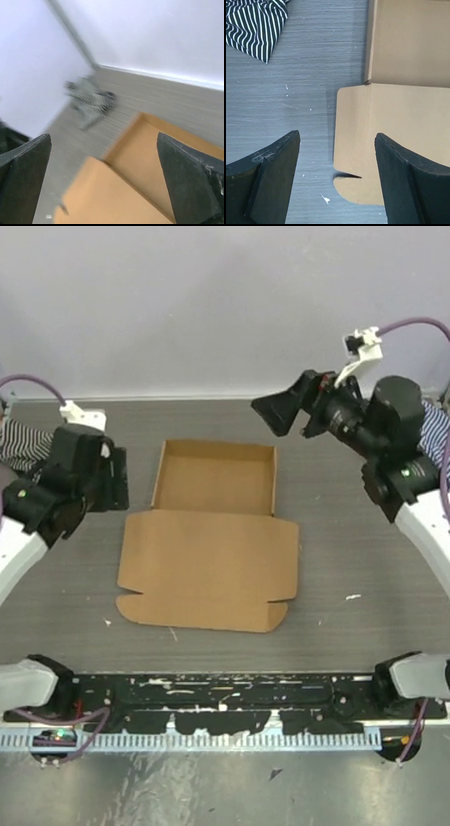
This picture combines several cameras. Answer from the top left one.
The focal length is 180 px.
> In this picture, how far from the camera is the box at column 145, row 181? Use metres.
0.481
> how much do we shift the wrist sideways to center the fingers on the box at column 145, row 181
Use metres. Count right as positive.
0.108
